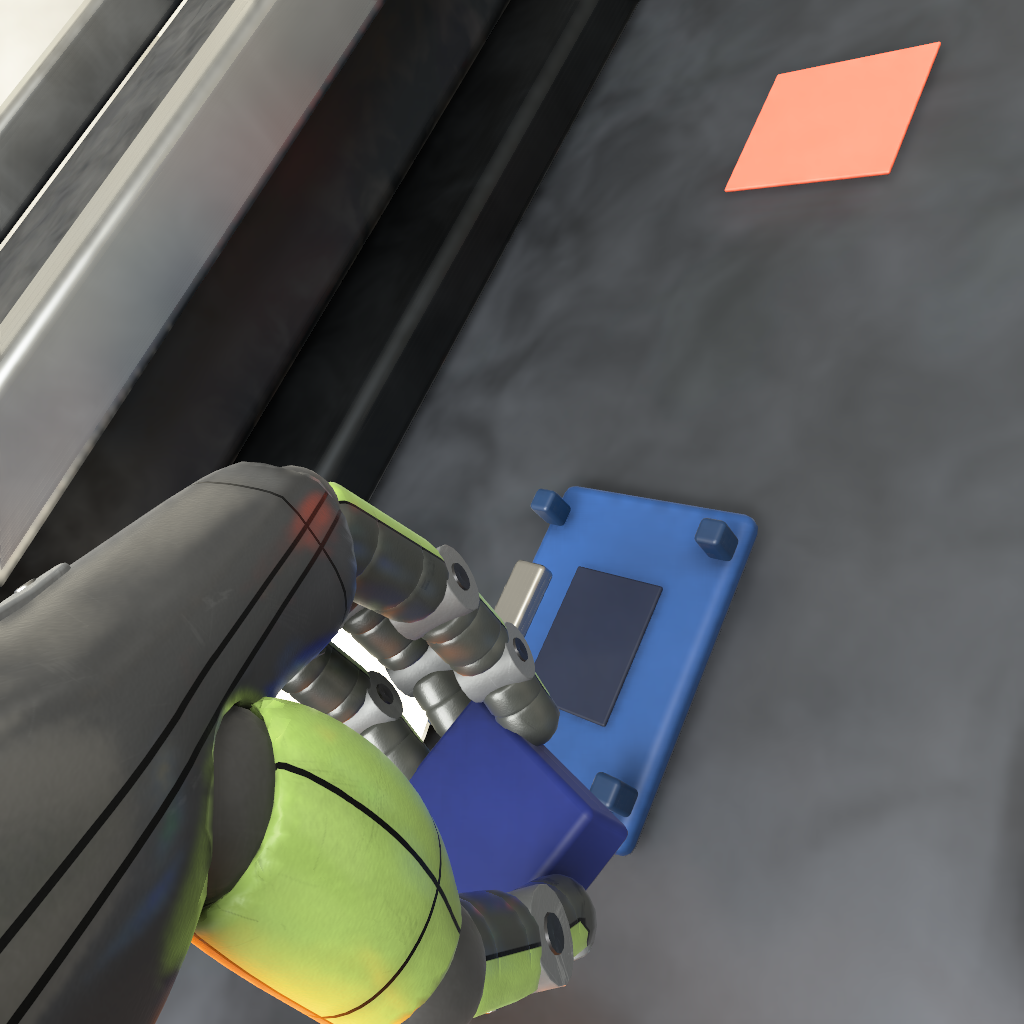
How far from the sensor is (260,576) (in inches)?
4.33

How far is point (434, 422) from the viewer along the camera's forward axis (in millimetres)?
457

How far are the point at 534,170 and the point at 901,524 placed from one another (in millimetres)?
322

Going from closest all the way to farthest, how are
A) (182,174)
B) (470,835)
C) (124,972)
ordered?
(124,972)
(470,835)
(182,174)

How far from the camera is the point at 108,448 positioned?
41.0 cm

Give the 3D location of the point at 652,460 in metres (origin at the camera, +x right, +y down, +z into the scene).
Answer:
(0.061, -0.022, 0.361)

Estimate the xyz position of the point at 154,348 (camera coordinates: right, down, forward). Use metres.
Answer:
(-0.159, -0.073, 0.371)

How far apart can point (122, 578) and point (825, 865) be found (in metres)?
0.228

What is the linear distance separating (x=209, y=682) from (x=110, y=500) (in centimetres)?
36.4

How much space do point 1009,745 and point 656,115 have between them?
38.9 centimetres

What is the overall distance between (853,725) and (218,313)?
36.1 cm

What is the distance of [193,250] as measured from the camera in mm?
376

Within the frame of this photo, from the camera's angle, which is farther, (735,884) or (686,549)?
(686,549)

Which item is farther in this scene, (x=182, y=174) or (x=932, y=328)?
(x=182, y=174)

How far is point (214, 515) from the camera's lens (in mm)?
116

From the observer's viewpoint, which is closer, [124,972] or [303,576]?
[124,972]

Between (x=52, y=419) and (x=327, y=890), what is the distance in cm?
31.2

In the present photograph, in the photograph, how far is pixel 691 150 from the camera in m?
0.450

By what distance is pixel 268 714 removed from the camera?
0.098m

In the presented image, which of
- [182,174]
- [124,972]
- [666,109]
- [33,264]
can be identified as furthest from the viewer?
[33,264]

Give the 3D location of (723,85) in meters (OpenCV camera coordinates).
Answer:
(0.117, -0.237, 0.463)

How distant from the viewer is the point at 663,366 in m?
0.384

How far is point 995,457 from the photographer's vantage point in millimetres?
281
